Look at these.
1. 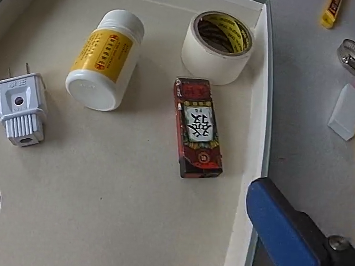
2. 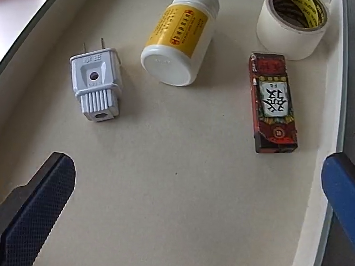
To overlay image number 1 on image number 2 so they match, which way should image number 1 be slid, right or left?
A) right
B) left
A
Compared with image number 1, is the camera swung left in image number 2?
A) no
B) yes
B
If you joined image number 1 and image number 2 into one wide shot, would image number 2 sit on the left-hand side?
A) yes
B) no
A
